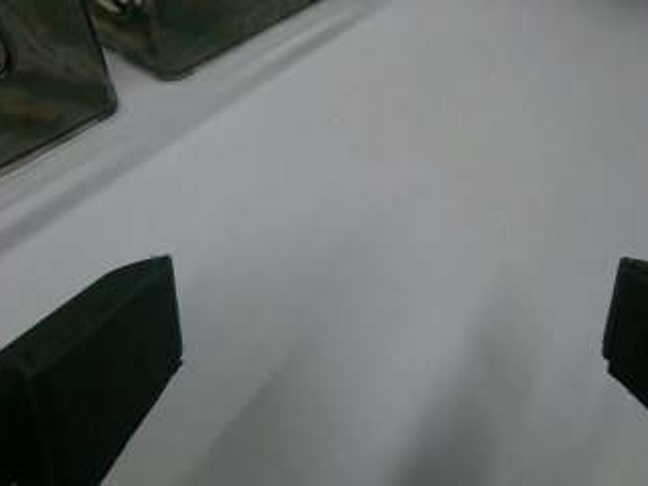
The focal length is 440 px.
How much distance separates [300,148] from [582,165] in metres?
0.124

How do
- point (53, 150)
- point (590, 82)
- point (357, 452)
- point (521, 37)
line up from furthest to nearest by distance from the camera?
1. point (521, 37)
2. point (590, 82)
3. point (53, 150)
4. point (357, 452)

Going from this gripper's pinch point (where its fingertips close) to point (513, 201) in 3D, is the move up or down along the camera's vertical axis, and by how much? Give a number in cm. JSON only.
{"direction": "up", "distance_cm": 2.4}

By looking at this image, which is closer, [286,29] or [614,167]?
[614,167]

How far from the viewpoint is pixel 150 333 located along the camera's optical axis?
0.074 metres

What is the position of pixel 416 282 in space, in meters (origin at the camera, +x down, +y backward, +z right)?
(0.013, -0.146, 0.031)

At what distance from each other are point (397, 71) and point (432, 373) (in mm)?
160

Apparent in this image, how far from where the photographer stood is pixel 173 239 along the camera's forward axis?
0.152 metres

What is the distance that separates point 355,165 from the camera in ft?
0.590

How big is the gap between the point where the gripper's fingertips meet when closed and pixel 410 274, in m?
0.038

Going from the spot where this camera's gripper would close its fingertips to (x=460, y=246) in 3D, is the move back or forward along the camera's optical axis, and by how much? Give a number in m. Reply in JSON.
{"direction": "forward", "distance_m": 0.044}

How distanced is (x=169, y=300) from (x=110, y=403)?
0.78 inches

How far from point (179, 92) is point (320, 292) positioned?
123 millimetres

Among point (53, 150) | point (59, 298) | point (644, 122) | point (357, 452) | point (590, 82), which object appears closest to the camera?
point (357, 452)

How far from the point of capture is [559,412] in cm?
12.1

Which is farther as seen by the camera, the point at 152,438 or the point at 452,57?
the point at 452,57

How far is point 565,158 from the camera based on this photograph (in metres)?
0.189

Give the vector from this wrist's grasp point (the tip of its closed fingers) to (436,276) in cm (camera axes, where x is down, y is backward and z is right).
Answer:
(0.4, -3.5, 2.1)

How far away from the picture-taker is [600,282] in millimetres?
149

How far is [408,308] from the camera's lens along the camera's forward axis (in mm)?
140

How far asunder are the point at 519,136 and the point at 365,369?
13.6 cm

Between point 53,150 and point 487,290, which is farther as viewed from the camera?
point 53,150

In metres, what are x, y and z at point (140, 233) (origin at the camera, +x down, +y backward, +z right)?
(-0.003, -0.154, -0.062)

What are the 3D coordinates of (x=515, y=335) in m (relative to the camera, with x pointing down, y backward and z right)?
(0.029, -0.135, 0.061)

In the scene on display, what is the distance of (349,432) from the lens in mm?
116

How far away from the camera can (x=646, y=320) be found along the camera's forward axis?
74 millimetres

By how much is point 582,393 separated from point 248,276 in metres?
0.108
